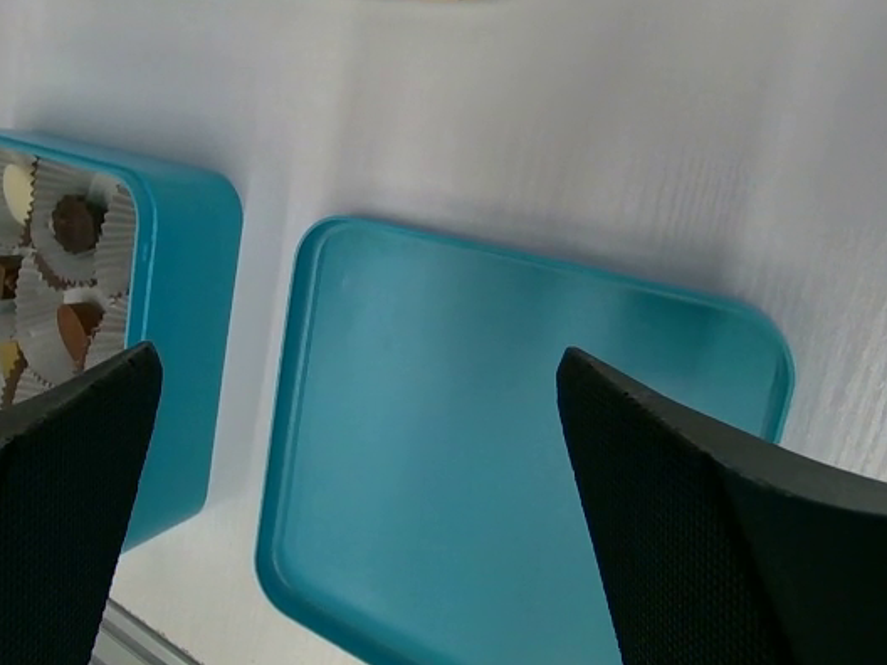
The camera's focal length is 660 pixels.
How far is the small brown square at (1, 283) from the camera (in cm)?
39.9
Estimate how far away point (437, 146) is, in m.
0.25
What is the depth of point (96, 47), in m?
0.35
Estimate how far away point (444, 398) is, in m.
0.26
